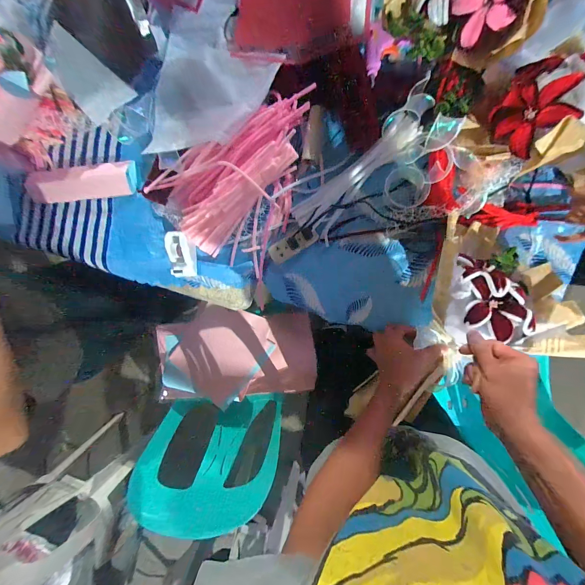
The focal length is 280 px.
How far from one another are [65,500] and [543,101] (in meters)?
1.91

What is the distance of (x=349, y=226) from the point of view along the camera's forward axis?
0.61 meters

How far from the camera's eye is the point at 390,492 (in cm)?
39.3

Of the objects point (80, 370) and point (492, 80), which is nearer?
point (492, 80)

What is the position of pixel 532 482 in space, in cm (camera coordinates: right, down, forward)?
(29.1, 23.0, 34.6)

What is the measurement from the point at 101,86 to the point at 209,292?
540 millimetres

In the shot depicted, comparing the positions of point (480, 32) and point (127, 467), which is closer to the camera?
point (480, 32)

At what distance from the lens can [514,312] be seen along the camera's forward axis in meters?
0.49

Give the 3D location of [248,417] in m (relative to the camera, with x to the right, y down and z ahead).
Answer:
(-0.152, 0.428, 0.972)

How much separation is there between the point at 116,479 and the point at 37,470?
41.0cm

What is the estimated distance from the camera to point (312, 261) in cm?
62.4

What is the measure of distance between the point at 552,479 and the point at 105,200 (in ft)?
3.13

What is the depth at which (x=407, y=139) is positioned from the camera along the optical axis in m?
0.56

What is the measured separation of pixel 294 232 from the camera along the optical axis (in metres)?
0.61

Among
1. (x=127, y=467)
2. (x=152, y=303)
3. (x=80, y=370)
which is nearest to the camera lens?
(x=80, y=370)

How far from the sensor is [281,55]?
1.850 ft

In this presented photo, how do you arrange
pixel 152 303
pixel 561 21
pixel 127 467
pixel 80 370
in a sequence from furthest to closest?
pixel 127 467 > pixel 152 303 > pixel 80 370 > pixel 561 21

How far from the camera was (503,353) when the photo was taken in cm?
38.7

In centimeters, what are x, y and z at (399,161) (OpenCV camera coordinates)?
(21.8, -26.8, 56.7)

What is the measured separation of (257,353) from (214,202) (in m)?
0.59

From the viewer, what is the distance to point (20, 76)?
1.839 ft

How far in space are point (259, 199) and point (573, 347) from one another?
2.058 ft

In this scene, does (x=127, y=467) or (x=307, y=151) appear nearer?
(x=307, y=151)
